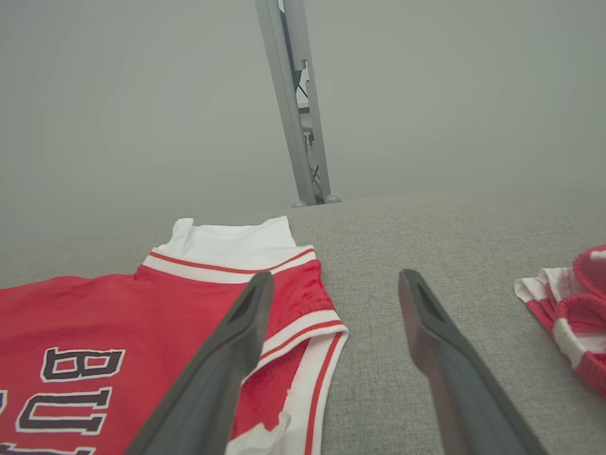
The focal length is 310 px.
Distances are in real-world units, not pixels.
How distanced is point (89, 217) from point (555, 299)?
34.20 inches

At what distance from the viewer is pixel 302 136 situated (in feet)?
2.130

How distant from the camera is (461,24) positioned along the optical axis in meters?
0.530

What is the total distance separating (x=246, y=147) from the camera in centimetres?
65.8

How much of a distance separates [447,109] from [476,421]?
65.2 cm

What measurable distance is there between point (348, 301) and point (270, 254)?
3.37 inches

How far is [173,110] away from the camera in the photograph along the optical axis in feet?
2.079

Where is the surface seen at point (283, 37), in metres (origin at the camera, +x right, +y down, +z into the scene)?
(-0.034, -0.333, 0.572)

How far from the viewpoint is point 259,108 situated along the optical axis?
623mm

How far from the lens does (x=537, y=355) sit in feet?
0.525

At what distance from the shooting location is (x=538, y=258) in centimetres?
22.8

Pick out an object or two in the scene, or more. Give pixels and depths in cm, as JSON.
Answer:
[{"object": "plain pale wall", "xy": [118, 95], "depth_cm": 62.6}]

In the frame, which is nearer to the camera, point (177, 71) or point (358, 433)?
point (358, 433)

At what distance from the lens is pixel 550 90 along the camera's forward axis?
0.558 meters

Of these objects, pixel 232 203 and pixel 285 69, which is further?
pixel 232 203

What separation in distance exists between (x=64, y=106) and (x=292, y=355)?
28.01 inches

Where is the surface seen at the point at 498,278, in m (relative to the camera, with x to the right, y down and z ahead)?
(0.145, 0.037, 0.217)

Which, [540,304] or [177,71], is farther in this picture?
[177,71]
